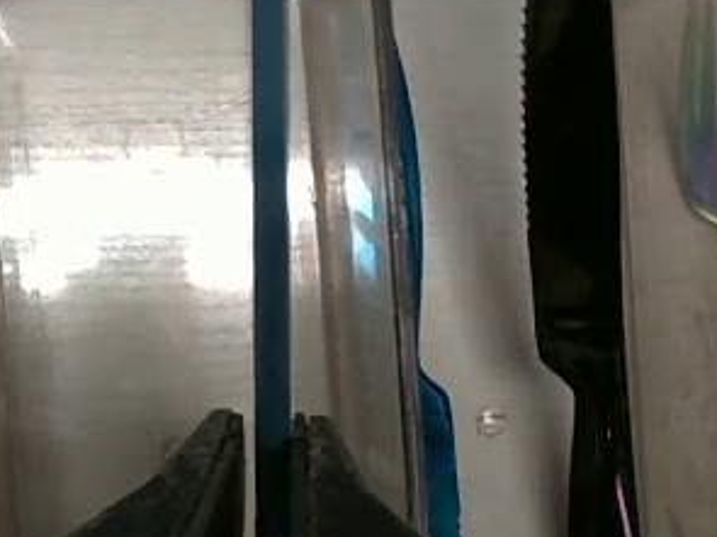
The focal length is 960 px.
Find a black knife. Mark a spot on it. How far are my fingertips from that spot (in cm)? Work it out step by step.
Where the fingertips would meet: pixel (268, 435), depth ≈ 14.9 cm
Black knife: pixel (567, 61), depth ≈ 18.5 cm
Forward = object depth - fingertip depth = 18.5 - 14.9 = 3.6 cm
Right of the fingertips ≈ 5.7 cm
Down from the fingertips ≈ -6.8 cm
Straight-line distance = sqrt(forward^2 + right^2 + down^2) = sqrt(3.6^2 + 5.7^2 + (-6.8)^2) = 9.6 cm
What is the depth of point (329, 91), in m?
0.23
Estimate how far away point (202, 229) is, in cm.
22.5
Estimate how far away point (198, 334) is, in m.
0.23
